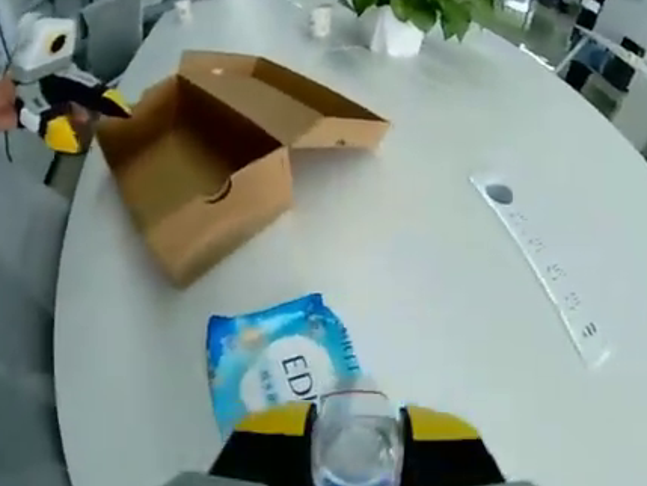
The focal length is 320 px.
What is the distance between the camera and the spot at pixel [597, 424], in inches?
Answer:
approximately 7.8 in
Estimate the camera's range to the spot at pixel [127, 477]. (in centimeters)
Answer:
approximately 19.2 cm
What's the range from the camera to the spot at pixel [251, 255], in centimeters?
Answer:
approximately 32.4 cm
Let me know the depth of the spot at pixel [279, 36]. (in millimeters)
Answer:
approximately 685 mm
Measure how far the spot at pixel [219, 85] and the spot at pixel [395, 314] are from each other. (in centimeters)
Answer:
approximately 37.9 cm
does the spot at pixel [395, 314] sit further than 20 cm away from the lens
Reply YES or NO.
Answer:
YES
